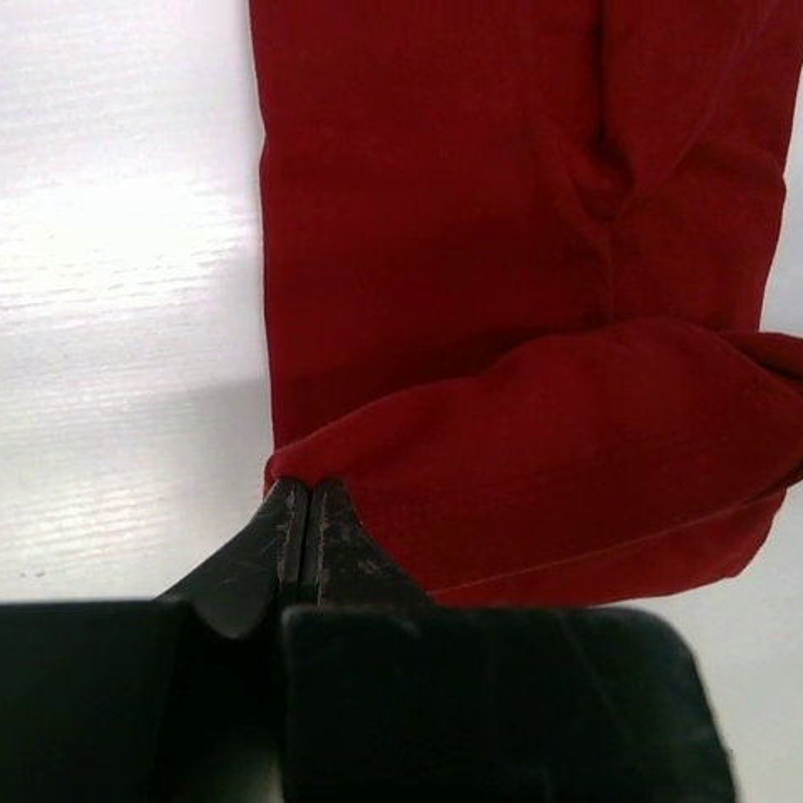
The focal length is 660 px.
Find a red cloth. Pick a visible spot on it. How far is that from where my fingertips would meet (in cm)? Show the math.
Where the fingertips would meet: pixel (316, 482), depth ≈ 14.9 cm
Red cloth: pixel (526, 193), depth ≈ 25.3 cm
Forward = object depth - fingertip depth = 25.3 - 14.9 = 10.4 cm
Right of the fingertips ≈ 7.7 cm
Down from the fingertips ≈ -10.1 cm
Straight-line distance = √(forward² + right² + down²) = √(10.4² + 7.7² + (-10.1)²) = 16.4 cm
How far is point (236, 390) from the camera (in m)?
0.27
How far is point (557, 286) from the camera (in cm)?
26.4
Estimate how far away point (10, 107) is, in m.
0.24
